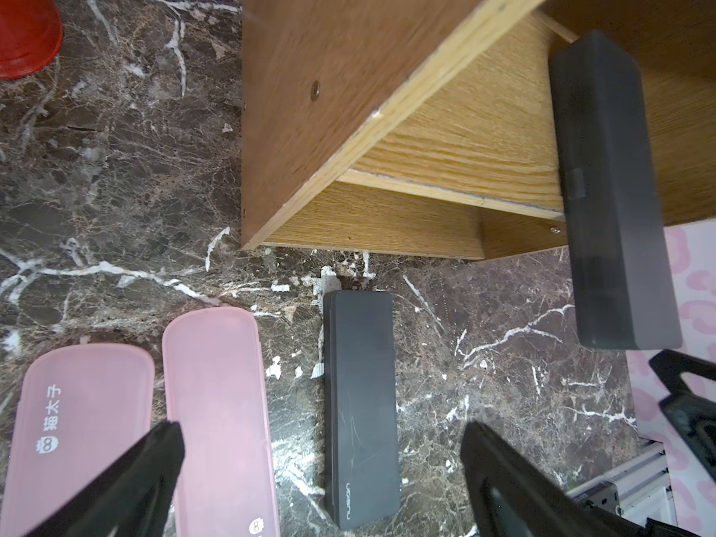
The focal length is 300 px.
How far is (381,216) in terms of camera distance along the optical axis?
329 millimetres

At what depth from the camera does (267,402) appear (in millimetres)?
262

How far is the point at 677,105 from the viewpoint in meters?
0.279

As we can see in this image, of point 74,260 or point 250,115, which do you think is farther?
point 250,115

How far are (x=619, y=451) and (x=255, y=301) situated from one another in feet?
2.208

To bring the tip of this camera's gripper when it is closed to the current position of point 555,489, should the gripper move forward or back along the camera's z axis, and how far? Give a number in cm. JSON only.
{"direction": "back", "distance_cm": 1.9}

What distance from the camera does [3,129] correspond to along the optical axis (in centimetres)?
18.3

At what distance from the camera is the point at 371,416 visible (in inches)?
11.39

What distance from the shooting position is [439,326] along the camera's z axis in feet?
1.259

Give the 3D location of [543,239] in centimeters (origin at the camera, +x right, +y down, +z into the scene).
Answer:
(19.9, -3.0, 35.6)

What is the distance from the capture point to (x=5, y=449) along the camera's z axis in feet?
0.546

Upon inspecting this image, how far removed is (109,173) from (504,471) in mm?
295

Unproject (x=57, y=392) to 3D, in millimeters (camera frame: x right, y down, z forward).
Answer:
(-194, 75, 170)

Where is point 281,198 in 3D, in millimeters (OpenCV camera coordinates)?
(-45, -38, 168)

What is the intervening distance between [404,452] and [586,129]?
12.22 inches

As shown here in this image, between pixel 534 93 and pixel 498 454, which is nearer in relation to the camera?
pixel 498 454

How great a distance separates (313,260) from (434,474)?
10.33 inches

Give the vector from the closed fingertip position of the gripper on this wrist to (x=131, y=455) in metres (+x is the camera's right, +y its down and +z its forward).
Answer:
(-0.047, -0.005, -0.023)

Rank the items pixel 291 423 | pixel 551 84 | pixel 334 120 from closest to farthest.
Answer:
pixel 334 120, pixel 551 84, pixel 291 423

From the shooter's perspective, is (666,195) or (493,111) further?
(666,195)

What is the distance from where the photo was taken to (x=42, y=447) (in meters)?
0.163

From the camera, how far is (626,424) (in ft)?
1.981

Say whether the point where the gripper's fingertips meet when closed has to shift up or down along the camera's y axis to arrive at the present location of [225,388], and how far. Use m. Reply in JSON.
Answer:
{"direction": "down", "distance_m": 0.039}

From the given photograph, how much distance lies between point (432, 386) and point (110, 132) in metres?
0.396

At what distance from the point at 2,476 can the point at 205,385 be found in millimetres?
128

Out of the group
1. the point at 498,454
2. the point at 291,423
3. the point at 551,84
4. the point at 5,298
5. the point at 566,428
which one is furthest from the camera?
the point at 566,428

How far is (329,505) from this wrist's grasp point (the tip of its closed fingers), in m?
0.234
